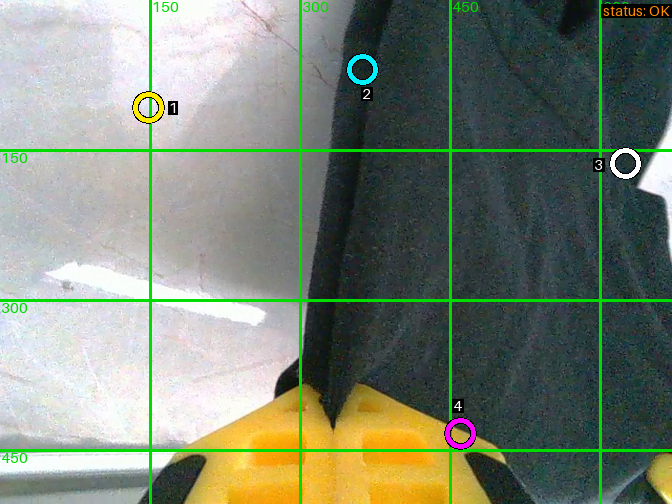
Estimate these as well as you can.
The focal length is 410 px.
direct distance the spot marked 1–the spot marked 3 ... 283 mm
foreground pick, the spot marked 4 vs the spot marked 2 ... the spot marked 4
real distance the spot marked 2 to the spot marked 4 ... 110 mm
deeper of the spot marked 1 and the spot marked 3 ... the spot marked 3
